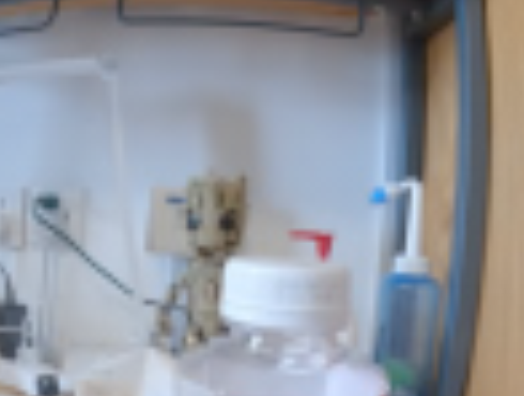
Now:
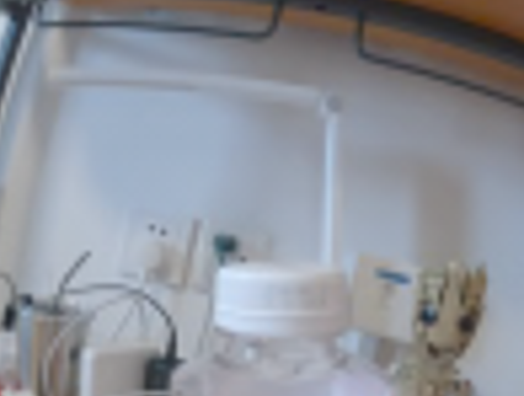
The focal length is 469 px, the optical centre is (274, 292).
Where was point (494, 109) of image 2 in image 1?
[275, 39]
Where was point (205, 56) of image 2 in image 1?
[20, 50]
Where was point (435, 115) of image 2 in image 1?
[217, 55]
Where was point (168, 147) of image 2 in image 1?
out of view
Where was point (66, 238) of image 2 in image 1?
out of view
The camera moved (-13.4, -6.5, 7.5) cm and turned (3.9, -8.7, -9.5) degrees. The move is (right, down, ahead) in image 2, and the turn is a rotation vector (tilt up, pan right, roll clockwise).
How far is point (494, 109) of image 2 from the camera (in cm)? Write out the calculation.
Match in image 1: (275, 39)
Lens distortion: too large to triangulate
Depth by eye ≈ 51.2 cm
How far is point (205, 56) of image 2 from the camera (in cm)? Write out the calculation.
Match in image 1: (20, 50)
Lens distortion: too large to triangulate
Depth by eye ≈ 52.3 cm
